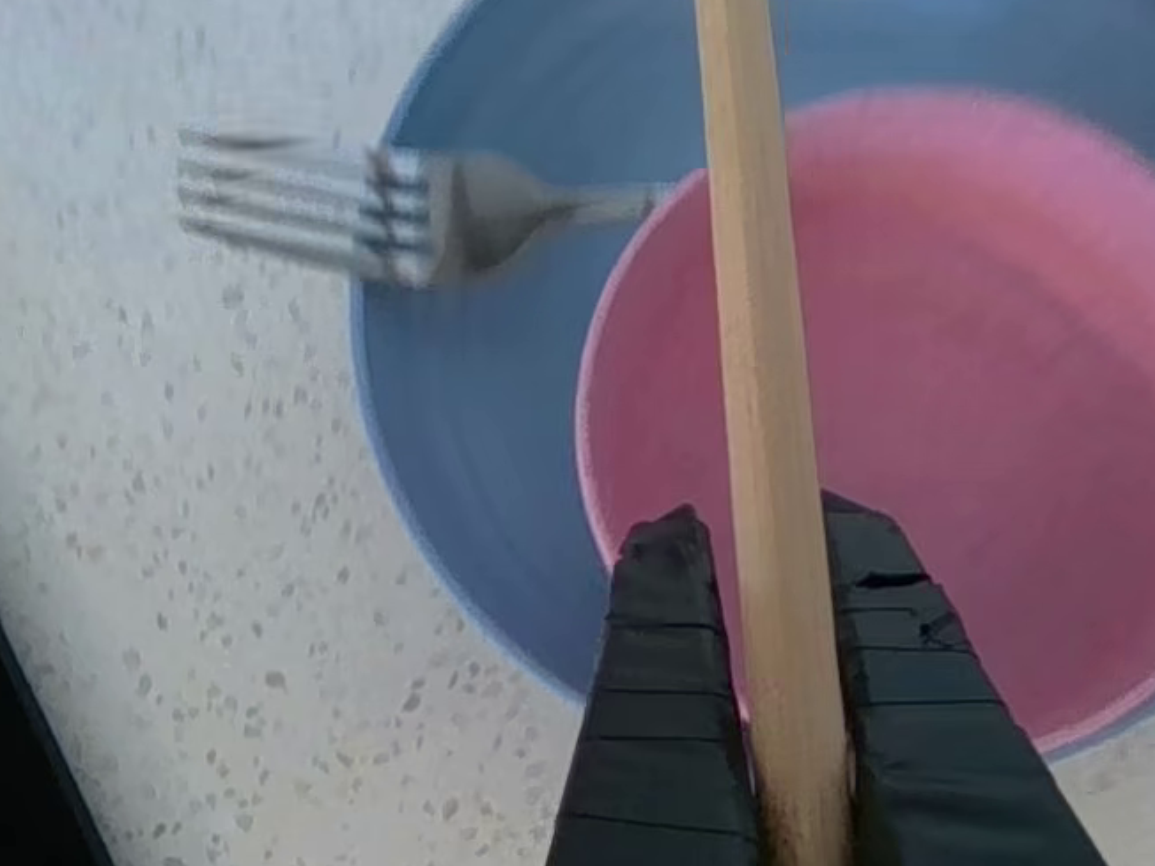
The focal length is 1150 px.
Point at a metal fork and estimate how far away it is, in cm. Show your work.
Location: (408, 218)
Edges: (415, 287), (426, 153)
Span in the image = sqrt((426 - 415)**2 + (287 - 153)**2) = 134 px
Actual span ~ 2.5 cm
Distance = focal length * actual span / span in the image = 1150 * 2.5 / 134 = 21.5 cm
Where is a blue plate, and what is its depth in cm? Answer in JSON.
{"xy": [1108, 27], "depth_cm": 25.0}
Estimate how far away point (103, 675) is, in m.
0.247
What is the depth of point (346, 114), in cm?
26.9
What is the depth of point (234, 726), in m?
0.245
